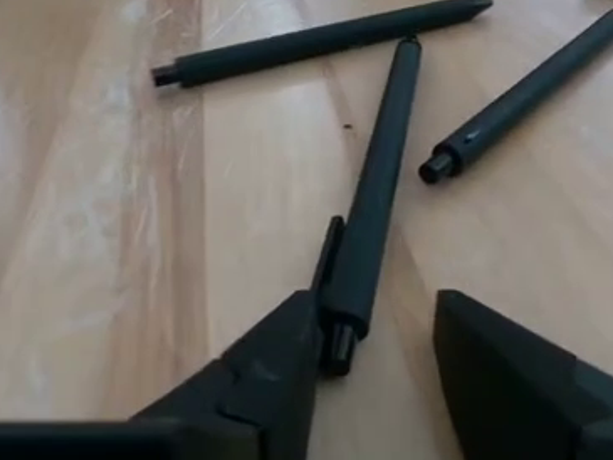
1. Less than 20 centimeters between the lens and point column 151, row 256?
yep
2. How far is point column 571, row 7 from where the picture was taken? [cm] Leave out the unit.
22.2
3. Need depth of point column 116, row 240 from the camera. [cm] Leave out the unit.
13.4
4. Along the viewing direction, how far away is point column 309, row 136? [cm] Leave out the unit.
16.2
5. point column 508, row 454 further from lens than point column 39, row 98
nope
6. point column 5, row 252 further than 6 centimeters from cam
yep
